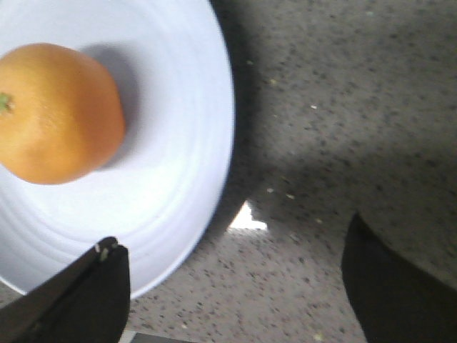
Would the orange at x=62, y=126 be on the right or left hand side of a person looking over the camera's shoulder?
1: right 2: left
2

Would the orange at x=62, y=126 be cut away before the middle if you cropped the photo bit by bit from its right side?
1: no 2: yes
1

